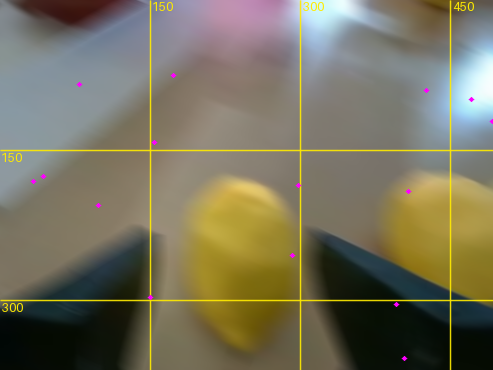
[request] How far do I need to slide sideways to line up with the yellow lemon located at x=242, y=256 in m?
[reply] right 0.004
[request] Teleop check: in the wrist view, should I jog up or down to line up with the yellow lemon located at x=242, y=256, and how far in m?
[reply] down 0.010
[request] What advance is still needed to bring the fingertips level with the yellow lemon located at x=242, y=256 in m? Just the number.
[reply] 0.011
